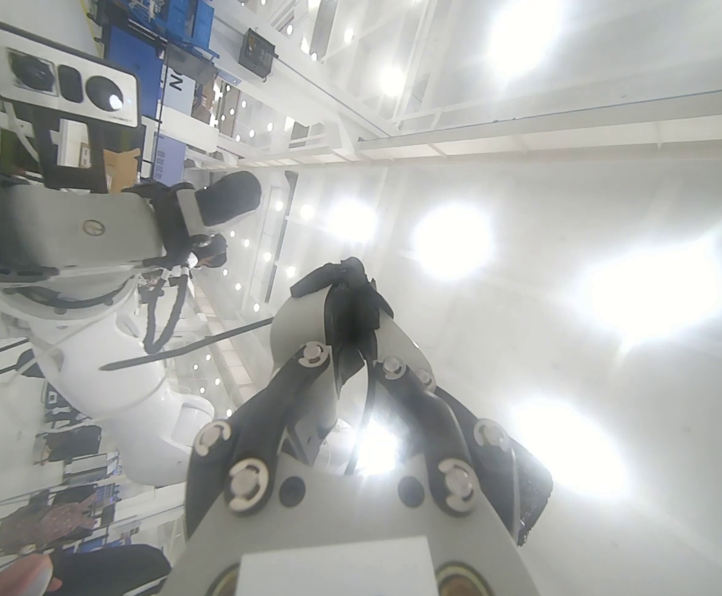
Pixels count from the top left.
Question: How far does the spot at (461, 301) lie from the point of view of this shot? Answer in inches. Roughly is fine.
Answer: 158 in

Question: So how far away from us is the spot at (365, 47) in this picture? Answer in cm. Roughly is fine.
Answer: 496 cm

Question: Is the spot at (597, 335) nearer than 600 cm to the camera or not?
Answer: yes

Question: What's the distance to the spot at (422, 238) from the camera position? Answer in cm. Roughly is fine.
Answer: 450 cm

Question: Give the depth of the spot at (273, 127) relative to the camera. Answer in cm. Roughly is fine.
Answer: 615 cm

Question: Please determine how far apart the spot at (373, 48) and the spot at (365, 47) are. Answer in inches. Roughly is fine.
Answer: 8 in

